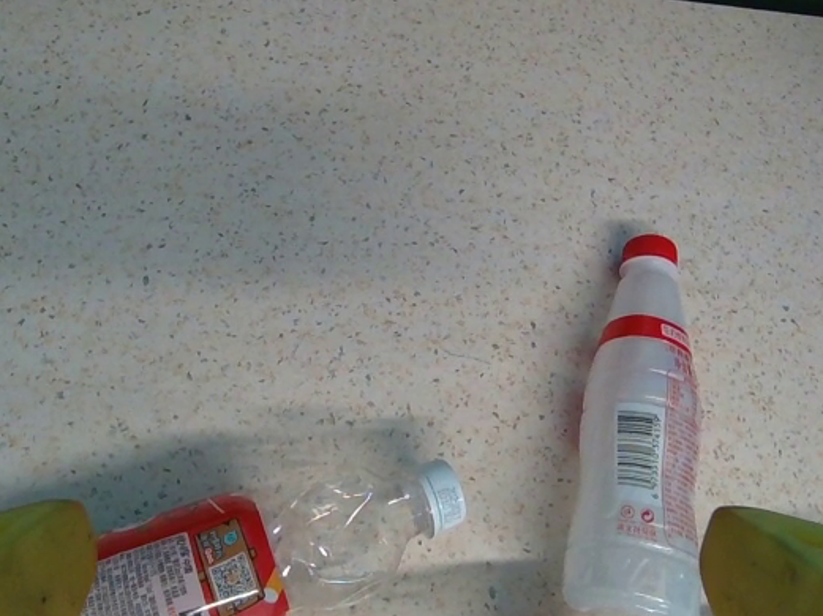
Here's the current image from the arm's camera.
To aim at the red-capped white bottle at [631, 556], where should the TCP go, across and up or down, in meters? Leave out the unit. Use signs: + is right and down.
[0.097, 0.130]
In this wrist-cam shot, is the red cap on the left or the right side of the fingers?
right
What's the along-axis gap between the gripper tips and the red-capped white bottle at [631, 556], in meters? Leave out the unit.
0.111
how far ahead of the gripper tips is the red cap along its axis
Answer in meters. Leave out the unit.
0.261
